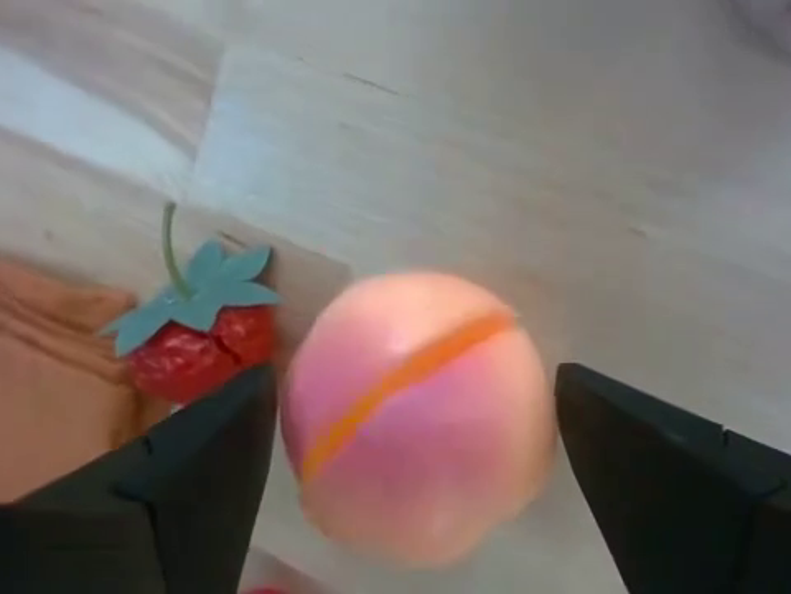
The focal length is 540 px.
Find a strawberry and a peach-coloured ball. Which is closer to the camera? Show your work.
Strawberry: at (196, 335), depth ≈ 12.4 cm
Peach-coloured ball: at (435, 472), depth ≈ 10.1 cm
Comparison: 10.1 < 12.4
Closer: peach-coloured ball
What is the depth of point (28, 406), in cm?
14.9
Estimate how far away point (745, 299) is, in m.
0.106
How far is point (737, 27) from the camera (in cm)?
9.9
